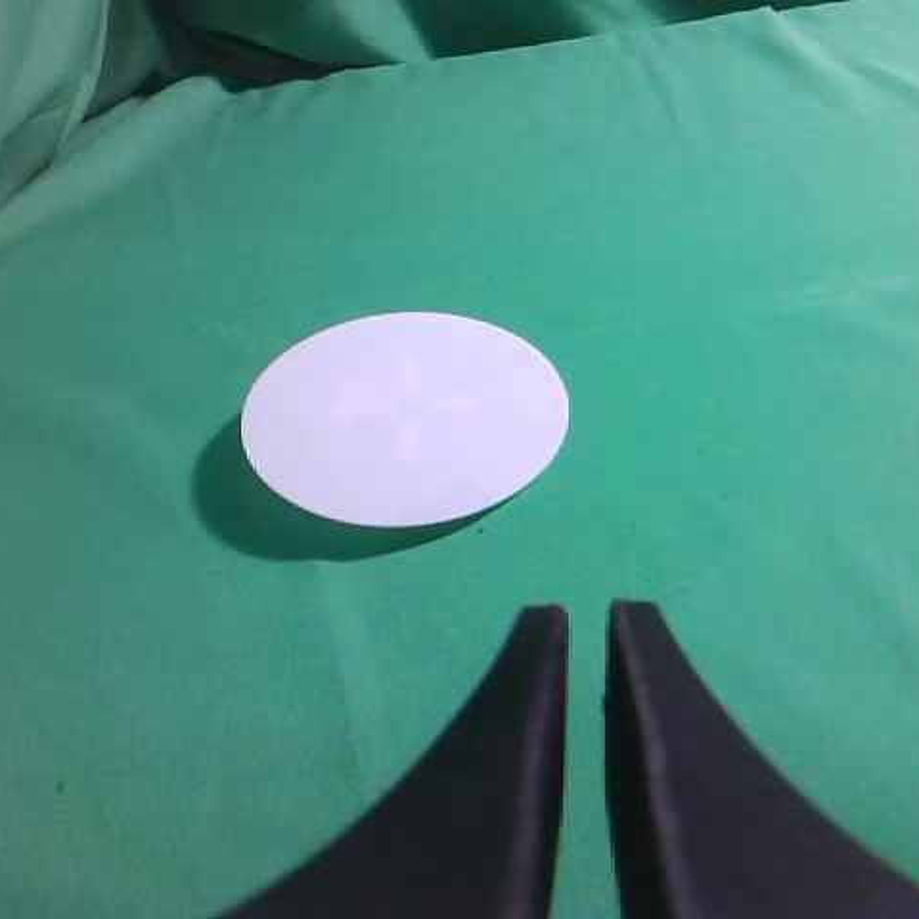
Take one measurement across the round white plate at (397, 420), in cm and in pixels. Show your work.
Real size ≈ 11.9 cm
Edge pixels: (242, 419), (567, 419)
Size in the image = 567 - 242 = 325 px
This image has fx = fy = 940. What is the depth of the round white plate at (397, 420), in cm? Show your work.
Distance = focal length × real size / size in the image = 940 × 11.9 / 325 = 34.4 cm
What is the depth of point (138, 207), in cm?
53.1
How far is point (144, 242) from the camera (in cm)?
49.7
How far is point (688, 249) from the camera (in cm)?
43.5
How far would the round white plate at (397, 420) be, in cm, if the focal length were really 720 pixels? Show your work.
Distance = focal length × real size / size in the image = 720 × 11.9 / 325 = 26.4 cm
